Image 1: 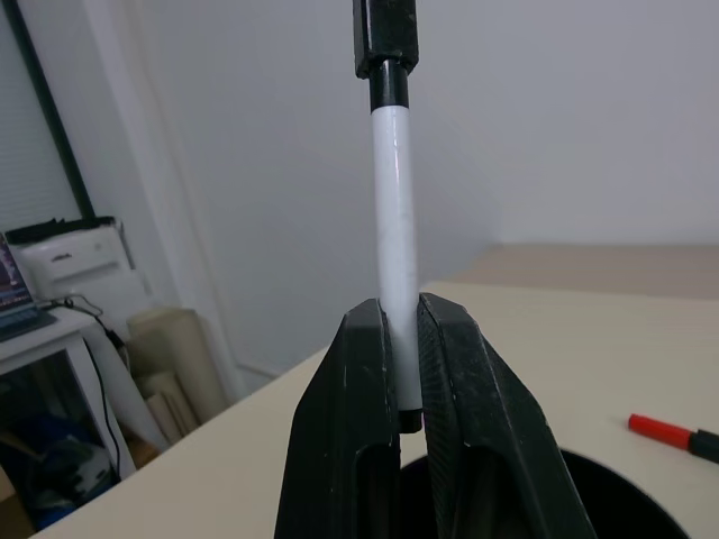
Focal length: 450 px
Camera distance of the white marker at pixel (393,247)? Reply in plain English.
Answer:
The camera is separated from the white marker at pixel (393,247) by 0.095 m.
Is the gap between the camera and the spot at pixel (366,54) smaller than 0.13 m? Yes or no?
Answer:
Yes
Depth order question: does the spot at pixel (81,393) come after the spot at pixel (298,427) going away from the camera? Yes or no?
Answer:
Yes
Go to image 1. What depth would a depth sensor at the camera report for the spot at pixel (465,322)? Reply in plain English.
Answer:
The depth of the spot at pixel (465,322) is 0.079 m.
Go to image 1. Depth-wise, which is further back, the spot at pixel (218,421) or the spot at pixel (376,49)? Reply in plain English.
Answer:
Of the spot at pixel (218,421) and the spot at pixel (376,49), the one farther from the camera is the spot at pixel (218,421).
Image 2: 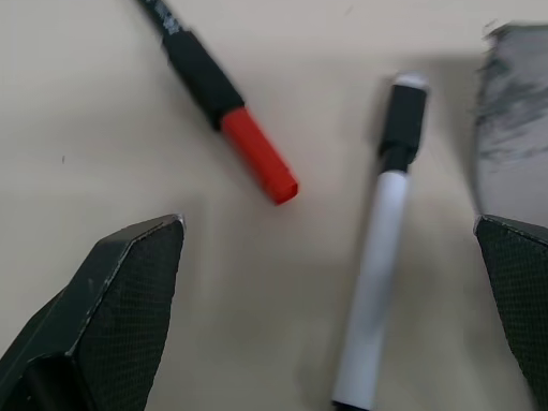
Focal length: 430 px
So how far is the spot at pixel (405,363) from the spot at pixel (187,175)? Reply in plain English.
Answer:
The distance of the spot at pixel (405,363) from the spot at pixel (187,175) is about 0.080 m.
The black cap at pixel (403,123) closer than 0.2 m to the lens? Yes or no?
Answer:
Yes
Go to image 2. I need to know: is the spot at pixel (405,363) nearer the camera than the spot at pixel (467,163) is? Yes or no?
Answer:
Yes
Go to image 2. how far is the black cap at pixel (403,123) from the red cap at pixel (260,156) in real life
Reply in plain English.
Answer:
In the real scene, the red cap at pixel (260,156) and the black cap at pixel (403,123) are separated by 0.045 m, point to point.
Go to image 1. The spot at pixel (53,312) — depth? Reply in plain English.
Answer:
The camera sees the spot at pixel (53,312) at a depth of 1.087 m.
